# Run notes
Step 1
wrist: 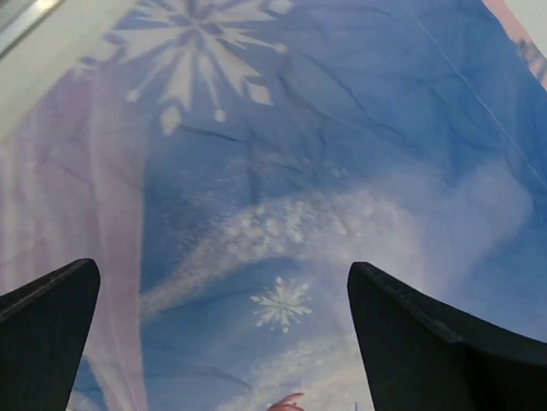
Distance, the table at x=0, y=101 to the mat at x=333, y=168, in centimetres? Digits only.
20.9

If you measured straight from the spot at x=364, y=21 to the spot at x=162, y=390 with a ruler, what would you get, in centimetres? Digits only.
28.1

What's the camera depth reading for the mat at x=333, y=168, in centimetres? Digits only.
30.1

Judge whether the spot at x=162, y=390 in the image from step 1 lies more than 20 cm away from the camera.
yes

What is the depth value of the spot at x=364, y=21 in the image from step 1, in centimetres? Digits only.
30.0

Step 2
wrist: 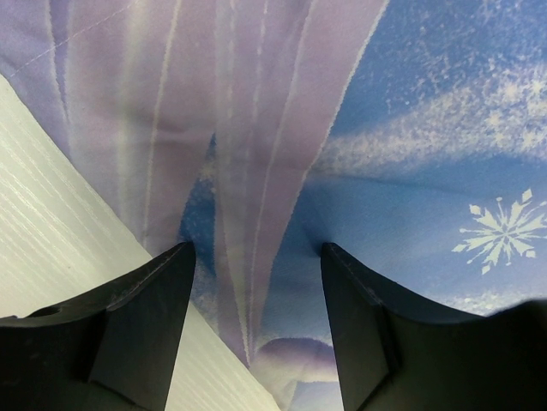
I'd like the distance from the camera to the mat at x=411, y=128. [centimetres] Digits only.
13.0

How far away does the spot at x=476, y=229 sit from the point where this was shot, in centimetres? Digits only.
14.9

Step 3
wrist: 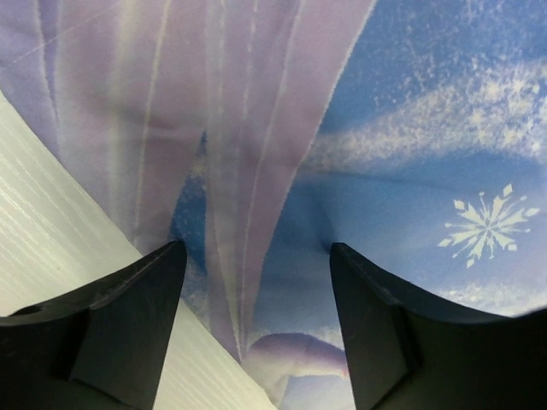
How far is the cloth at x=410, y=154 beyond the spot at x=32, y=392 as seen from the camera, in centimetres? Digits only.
7.7

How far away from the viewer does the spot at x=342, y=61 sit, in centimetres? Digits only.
12.0

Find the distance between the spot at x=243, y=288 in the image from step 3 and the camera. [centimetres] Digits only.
15.5

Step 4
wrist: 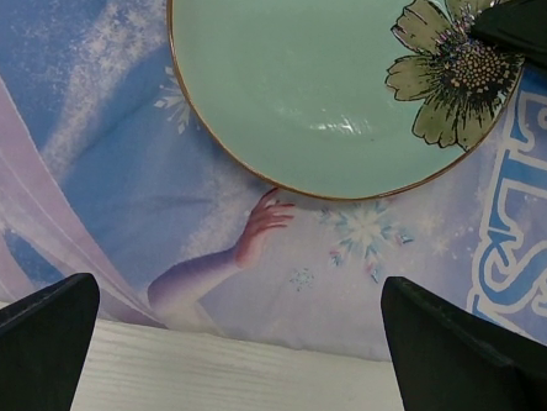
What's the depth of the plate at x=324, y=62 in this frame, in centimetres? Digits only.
29.5

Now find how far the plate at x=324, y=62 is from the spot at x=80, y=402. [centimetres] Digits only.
25.3

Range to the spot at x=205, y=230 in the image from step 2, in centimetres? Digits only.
13.9

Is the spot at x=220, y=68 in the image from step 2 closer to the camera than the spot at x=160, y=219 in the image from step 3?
yes

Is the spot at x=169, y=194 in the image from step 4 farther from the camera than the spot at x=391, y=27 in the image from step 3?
yes

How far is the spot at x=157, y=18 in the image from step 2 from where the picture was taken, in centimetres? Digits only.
10.7

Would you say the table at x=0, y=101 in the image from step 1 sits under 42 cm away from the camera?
yes

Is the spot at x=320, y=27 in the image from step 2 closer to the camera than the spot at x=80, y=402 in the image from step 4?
yes

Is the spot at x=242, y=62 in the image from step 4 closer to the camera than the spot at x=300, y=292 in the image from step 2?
no

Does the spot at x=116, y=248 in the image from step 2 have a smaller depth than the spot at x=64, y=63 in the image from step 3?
no

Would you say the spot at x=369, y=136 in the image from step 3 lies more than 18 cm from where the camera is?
no

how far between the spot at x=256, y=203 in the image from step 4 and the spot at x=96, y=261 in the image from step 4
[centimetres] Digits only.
10.1

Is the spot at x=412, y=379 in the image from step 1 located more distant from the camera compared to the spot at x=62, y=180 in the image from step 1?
no

